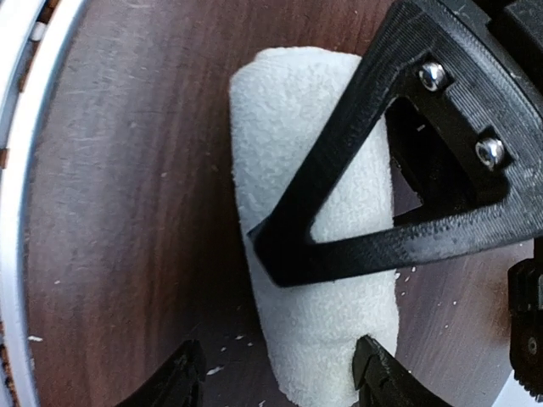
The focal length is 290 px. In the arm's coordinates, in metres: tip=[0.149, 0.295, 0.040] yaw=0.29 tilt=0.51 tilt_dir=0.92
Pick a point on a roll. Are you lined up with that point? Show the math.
Roll: at (327, 318)
Going straight down, the gripper lands at: (280, 355)
Gap right in the image ≈ 0.012 m
Gap up in the image ≈ 0.018 m
Image right, in the arm's axes = (cos(yaw), sin(yaw)) = (cos(0.29), sin(0.29)) = (0.958, 0.286)
Image up, in the arm's axes = (-sin(yaw), cos(yaw)) = (-0.286, 0.958)
Move = gap right * image right + gap up * image up = 0.012 * (0.958, 0.286) + 0.018 * (-0.286, 0.958) = (0.006, 0.021) m
Target = tip + move = (0.149, 0.295) + (0.006, 0.021) = (0.155, 0.316) m
Distance to move = sqrt(0.006^2 + 0.021^2) = 0.022 m
Lined up (within 0.02 m)? 0.022 >= 0.02, so no
